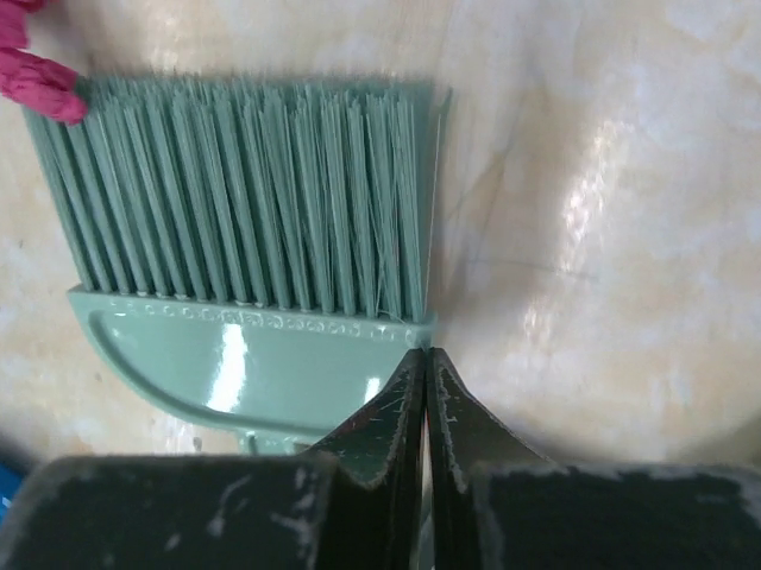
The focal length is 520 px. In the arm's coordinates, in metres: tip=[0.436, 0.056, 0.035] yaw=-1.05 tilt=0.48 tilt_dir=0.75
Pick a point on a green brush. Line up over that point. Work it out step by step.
Green brush: at (241, 189)
Where the gripper would land: (433, 332)
Gap right in the picture: about -0.053 m
Gap up in the picture: about 0.046 m
Picture right, in the arm's axes = (cos(yaw), sin(yaw)) = (cos(-1.05), sin(-1.05)) = (0.498, -0.867)
Picture up, in the arm's axes = (-sin(yaw), cos(yaw)) = (0.867, 0.498)
Move = gap right * picture right + gap up * picture up = -0.053 * (0.498, -0.867) + 0.046 * (0.867, 0.498) = (0.013, 0.069) m
Target = tip + move = (0.436, 0.056) + (0.013, 0.069) = (0.449, 0.125) m
Length of the move = sqrt(0.013^2 + 0.069^2) = 0.070 m
Lined up before the move (within 0.02 m)? 0.070 >= 0.02, so no
